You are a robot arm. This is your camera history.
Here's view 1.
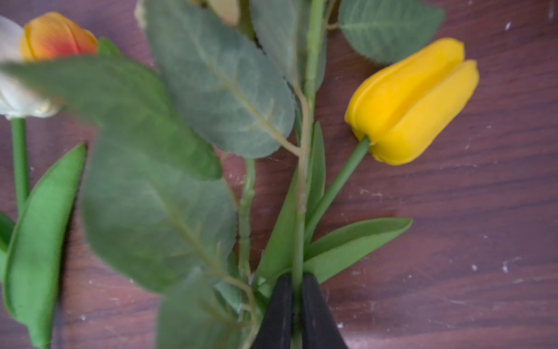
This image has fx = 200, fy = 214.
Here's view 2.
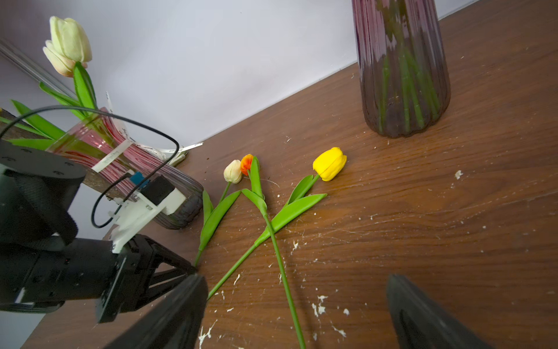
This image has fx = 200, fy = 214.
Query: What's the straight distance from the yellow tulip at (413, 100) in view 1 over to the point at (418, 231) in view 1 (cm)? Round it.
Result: Approximately 6 cm
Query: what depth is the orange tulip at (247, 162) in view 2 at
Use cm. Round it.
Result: Approximately 38 cm
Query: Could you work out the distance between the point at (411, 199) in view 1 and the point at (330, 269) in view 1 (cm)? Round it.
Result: Approximately 5 cm
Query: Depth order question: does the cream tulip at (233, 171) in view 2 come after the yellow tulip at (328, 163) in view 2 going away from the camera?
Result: Yes
